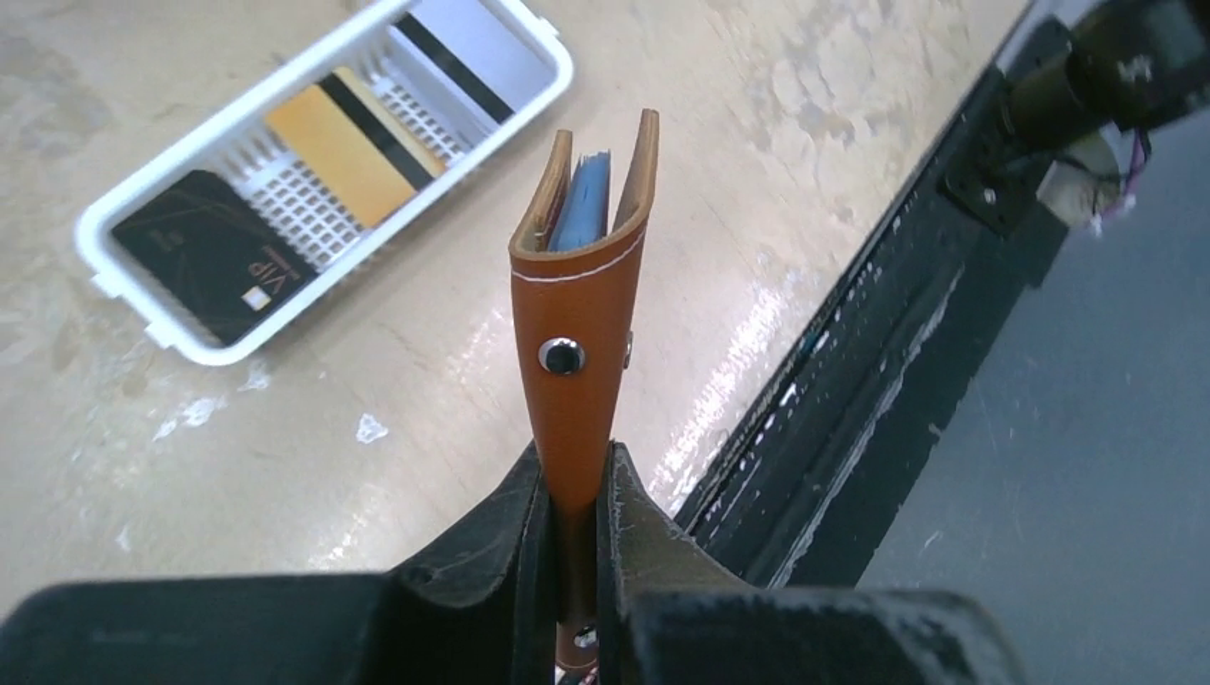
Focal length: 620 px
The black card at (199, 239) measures 0.057m across.
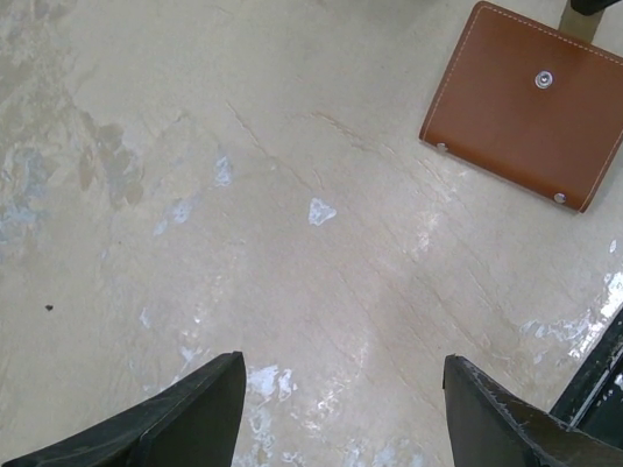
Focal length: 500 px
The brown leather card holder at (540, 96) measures 0.104m across.
